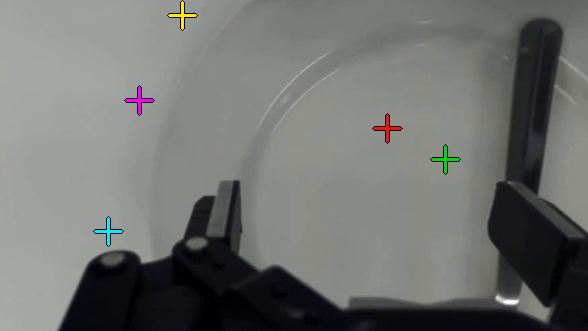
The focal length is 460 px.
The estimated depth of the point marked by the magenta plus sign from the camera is 23.5 centimetres.
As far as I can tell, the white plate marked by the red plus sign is 21.6 centimetres from the camera.
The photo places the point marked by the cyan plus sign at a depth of 25.0 centimetres.
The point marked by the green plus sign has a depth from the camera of 21.5 centimetres.
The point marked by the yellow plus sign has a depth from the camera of 22.5 centimetres.
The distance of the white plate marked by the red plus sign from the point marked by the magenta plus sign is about 12.7 centimetres.
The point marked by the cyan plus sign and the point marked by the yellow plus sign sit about 12.3 centimetres from each other.
